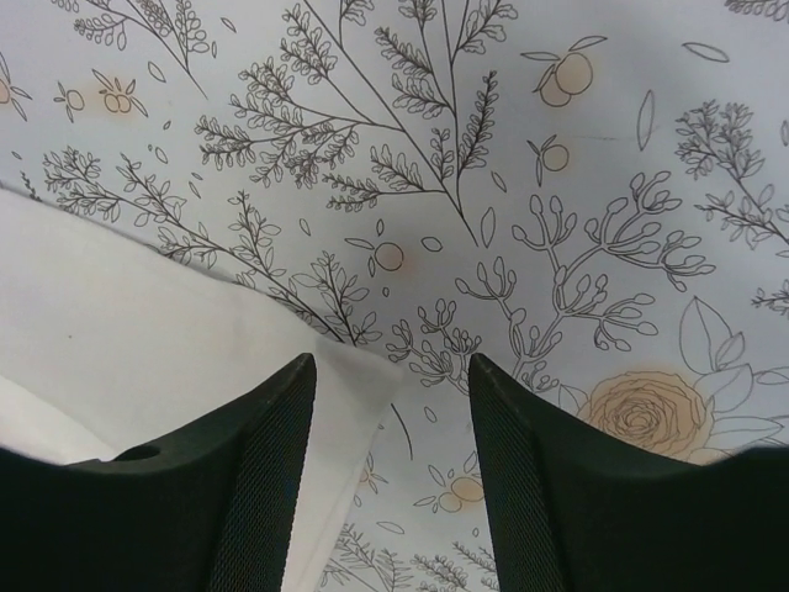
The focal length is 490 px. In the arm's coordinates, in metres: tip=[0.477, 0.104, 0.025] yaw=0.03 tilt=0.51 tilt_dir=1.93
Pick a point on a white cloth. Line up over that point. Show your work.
White cloth: pixel (125, 344)
Going straight down, the gripper lands at: (397, 344)
Gap right in the image ≈ -0.106 m
Gap up in the image ≈ -0.011 m
Image right, in the arm's axes = (cos(yaw), sin(yaw)) = (cos(0.03), sin(0.03)) = (1.000, 0.030)
Image up, in the arm's axes = (-sin(yaw), cos(yaw)) = (-0.030, 1.000)
Move = gap right * image right + gap up * image up = -0.106 * (1.000, 0.030) + (-0.011) * (-0.030, 1.000) = (-0.106, -0.014) m
New position = tip + move = (0.477, 0.104) + (-0.106, -0.014) = (0.371, 0.090) m
Length of the move = sqrt((-0.106)^2 + (-0.014)^2) = 0.107 m
Already lined up (within 0.02 m)? 0.107 >= 0.02, so no
